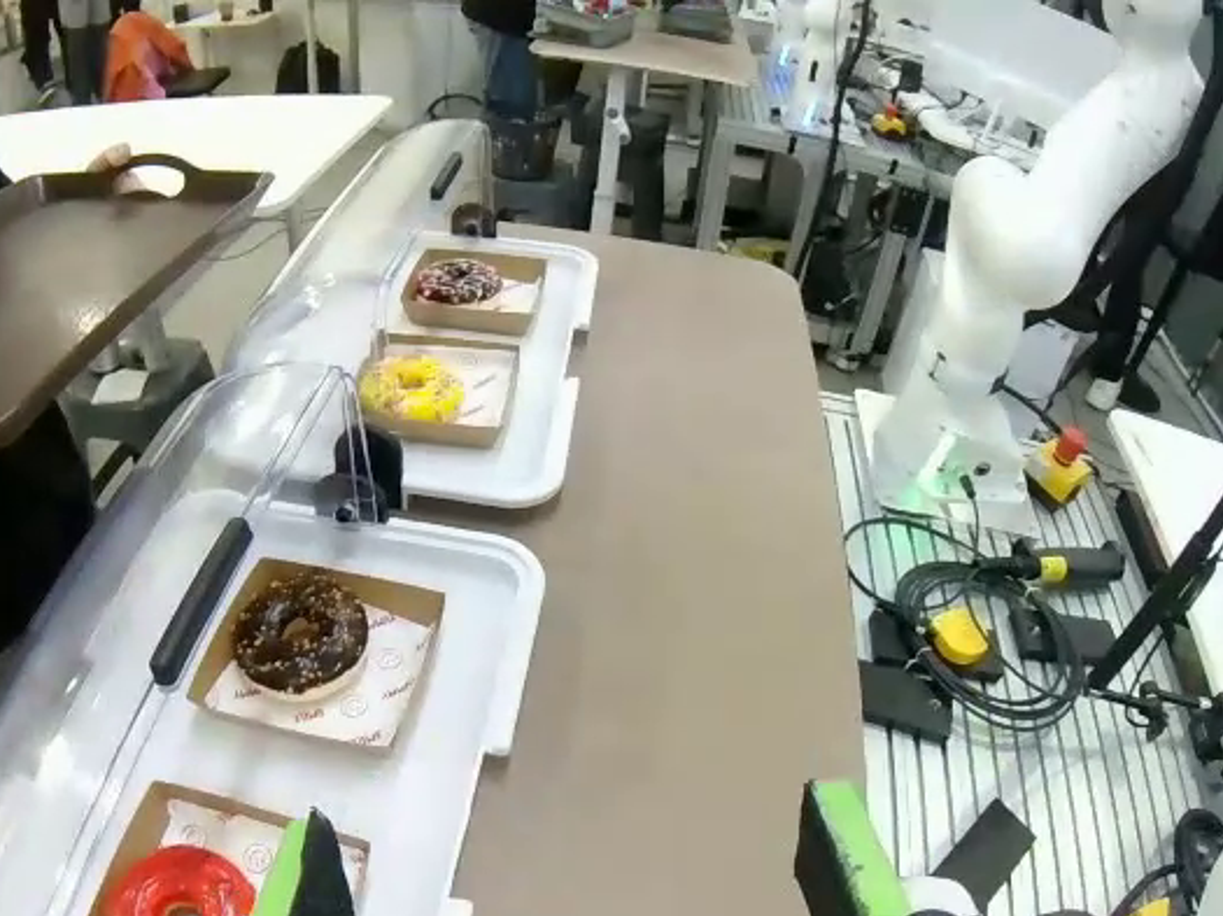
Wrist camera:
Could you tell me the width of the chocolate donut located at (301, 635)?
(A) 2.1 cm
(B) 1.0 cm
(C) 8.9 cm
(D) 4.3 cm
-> (C) 8.9 cm
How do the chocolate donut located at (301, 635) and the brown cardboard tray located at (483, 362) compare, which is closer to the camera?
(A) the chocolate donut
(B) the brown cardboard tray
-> (A) the chocolate donut
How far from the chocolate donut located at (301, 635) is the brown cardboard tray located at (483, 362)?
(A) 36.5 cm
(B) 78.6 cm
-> (A) 36.5 cm
